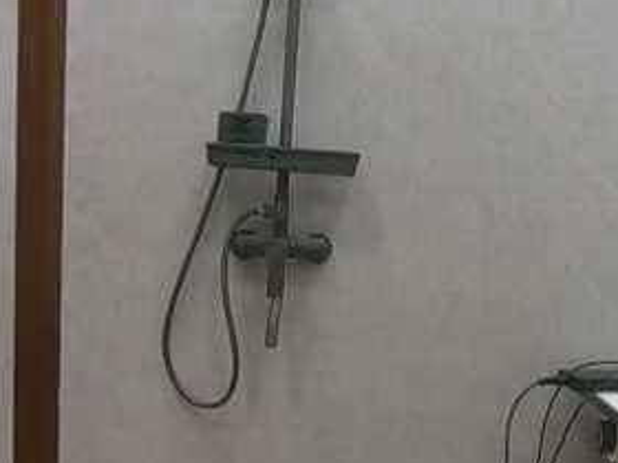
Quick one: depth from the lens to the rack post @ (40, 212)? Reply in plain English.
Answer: From the viewpoint of this photo, the rack post @ (40, 212) is 0.96 metres away.
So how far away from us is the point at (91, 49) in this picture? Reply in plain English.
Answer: The point at (91, 49) sits 1.73 metres from the camera.
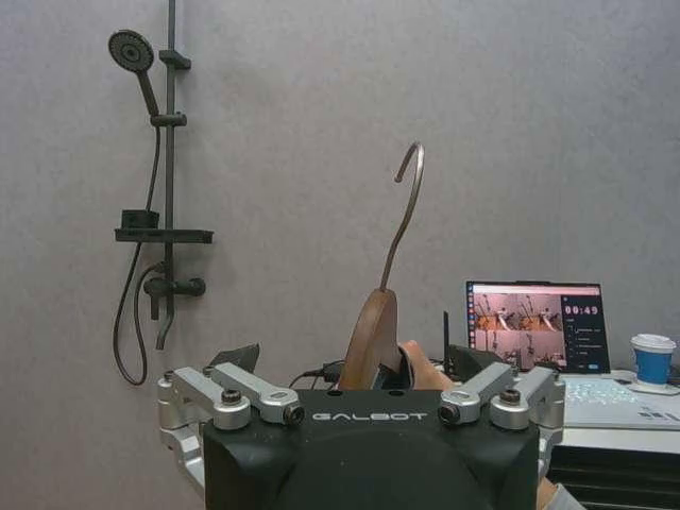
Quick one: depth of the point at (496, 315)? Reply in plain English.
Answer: From the viewpoint of this photo, the point at (496, 315) is 1.06 metres away.
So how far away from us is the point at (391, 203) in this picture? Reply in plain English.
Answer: The point at (391, 203) sits 1.28 metres from the camera.
